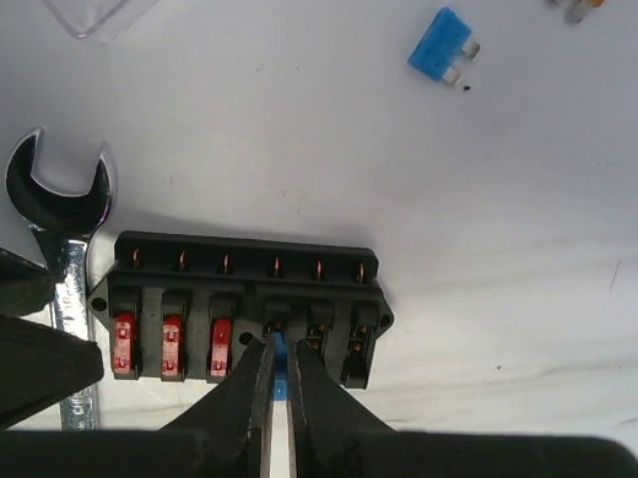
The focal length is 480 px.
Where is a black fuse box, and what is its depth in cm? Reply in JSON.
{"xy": [180, 303], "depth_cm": 15.1}
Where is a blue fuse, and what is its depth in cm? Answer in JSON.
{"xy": [448, 39], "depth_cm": 15.5}
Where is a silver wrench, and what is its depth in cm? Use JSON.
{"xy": [63, 221], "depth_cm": 16.4}
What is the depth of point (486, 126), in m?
0.17
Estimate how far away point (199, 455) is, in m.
0.04
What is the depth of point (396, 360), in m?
0.21
